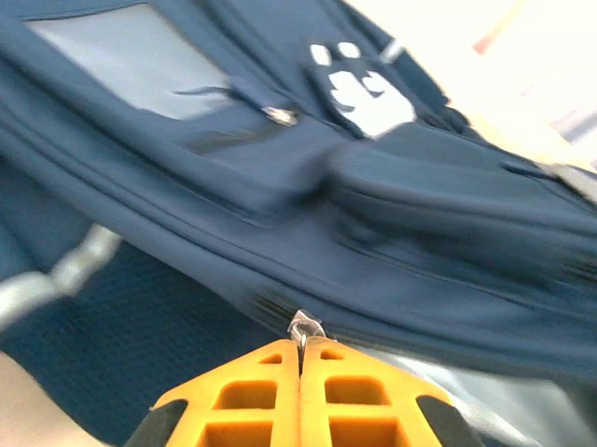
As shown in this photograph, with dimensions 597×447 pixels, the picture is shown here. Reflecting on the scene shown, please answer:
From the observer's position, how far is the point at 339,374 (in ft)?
0.234

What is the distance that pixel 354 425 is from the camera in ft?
0.192

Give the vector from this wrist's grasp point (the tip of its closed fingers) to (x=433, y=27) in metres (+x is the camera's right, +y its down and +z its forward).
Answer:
(0.225, -0.351, 0.494)

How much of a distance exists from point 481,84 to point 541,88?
0.175 m

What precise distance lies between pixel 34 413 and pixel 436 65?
0.564m

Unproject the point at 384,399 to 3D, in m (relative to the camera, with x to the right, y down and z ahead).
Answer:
(0.016, 0.032, 0.065)

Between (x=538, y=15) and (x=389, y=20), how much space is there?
276 mm

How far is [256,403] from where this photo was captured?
7.3 cm

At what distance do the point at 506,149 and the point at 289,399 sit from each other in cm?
50.7

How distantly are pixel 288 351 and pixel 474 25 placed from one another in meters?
0.775

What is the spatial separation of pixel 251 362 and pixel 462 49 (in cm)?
66.1

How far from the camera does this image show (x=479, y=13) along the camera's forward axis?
2.134 feet

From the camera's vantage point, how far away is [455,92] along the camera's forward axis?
1.616ft

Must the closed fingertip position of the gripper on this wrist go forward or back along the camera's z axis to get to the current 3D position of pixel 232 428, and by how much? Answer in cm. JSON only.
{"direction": "back", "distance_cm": 3.4}

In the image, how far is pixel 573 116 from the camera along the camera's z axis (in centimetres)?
61.8

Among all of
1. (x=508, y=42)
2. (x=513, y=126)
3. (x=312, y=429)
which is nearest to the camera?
(x=312, y=429)

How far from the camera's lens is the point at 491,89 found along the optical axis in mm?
550

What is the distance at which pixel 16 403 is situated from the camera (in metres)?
0.155

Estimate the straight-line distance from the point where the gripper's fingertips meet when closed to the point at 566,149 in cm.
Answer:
63.6

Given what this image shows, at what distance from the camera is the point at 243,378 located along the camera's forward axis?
0.072 m

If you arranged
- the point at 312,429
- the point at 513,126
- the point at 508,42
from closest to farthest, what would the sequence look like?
1. the point at 312,429
2. the point at 513,126
3. the point at 508,42

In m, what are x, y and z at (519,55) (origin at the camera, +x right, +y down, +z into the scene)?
(0.396, -0.293, 0.635)

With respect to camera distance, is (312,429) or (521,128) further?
(521,128)

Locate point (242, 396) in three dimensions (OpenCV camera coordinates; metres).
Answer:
(-0.011, 0.035, 0.073)

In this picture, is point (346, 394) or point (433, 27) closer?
point (346, 394)

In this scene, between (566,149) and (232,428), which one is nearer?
(232,428)
